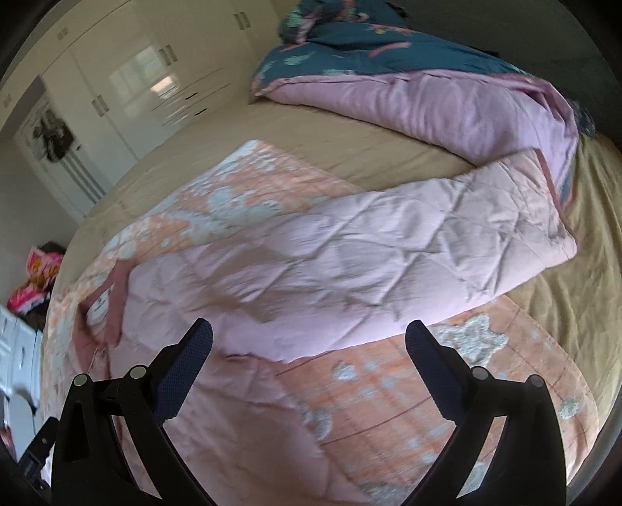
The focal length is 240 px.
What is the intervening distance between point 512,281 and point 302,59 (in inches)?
32.82

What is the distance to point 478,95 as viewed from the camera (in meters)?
0.245

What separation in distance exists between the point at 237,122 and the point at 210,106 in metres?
1.631

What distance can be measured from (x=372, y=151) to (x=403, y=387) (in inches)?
13.92

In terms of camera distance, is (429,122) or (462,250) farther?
(429,122)

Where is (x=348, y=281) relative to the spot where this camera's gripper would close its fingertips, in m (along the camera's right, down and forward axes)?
(0.031, -0.015, 0.068)

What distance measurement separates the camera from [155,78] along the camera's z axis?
1.377 metres

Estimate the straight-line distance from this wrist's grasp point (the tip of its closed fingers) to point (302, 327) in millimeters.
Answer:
52

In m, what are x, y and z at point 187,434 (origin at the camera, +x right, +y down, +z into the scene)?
(-0.112, 0.164, 0.151)

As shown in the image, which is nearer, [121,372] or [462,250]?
[462,250]

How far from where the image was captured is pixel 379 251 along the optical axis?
0.681 ft

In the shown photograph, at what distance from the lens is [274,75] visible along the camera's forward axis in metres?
0.664

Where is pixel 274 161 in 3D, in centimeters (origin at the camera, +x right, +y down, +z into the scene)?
(-6.8, -18.1, 43.4)

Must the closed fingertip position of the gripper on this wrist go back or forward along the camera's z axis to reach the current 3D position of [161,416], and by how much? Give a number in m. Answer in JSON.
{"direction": "back", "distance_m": 0.076}

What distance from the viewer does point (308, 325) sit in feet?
0.582

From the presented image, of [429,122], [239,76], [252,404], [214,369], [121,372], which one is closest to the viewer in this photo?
[252,404]

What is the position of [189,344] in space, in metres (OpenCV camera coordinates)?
(-0.047, 0.035, 0.080)

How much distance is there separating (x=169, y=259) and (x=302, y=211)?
0.207 metres

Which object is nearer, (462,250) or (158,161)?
(462,250)

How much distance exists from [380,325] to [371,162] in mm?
269

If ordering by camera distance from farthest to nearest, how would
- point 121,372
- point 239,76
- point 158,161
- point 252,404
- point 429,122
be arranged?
point 239,76 → point 158,161 → point 429,122 → point 121,372 → point 252,404

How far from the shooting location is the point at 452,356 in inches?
2.76

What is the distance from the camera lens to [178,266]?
0.289 metres

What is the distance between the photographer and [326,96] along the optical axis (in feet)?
1.731

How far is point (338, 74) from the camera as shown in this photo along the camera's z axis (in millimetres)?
476

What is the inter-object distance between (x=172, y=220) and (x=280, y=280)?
1.103ft

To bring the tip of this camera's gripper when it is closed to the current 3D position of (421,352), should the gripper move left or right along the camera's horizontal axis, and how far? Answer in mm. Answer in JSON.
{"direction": "right", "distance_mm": 45}
